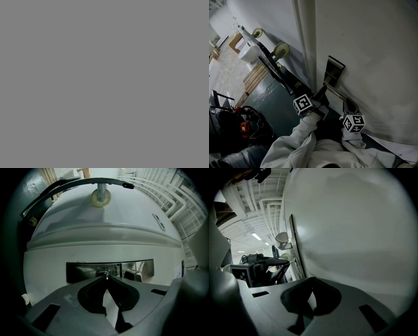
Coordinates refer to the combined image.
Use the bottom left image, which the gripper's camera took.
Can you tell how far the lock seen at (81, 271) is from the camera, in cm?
That's 13.1 centimeters.

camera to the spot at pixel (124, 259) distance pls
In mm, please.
Around 147 millimeters.

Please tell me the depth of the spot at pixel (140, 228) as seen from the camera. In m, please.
It's about 0.205 meters away.

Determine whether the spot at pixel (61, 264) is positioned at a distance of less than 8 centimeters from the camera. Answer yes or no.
no

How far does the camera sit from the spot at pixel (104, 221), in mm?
Depth: 223 millimeters.

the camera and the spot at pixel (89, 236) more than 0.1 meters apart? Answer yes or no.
yes

